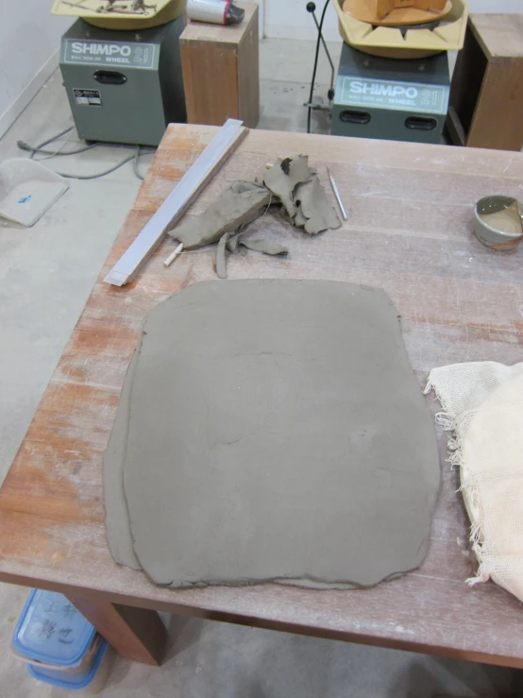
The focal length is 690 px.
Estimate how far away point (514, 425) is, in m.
0.920
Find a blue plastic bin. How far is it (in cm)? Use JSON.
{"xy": [55, 634], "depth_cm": 115.2}
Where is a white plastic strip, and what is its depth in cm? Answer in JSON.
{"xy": [176, 202], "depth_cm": 121.6}
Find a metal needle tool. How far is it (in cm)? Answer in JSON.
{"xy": [337, 194], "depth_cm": 124.8}
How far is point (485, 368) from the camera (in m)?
1.007
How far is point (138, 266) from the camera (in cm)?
114.1
